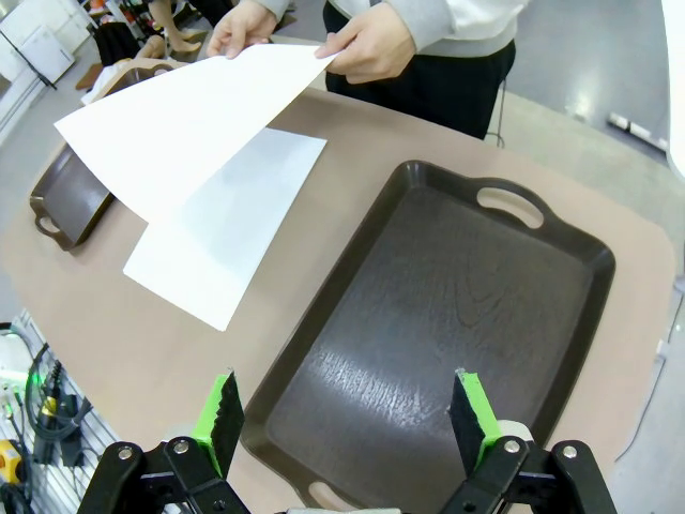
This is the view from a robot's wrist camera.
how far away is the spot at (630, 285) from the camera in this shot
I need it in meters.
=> Approximately 0.374m.
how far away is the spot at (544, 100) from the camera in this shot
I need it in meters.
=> Approximately 1.575m.
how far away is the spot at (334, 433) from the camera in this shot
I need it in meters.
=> Approximately 0.383m.
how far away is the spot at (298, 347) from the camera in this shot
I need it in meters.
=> Approximately 0.412m.
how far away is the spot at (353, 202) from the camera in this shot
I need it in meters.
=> Approximately 0.482m.
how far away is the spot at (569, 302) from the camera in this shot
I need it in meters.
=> Approximately 0.379m.
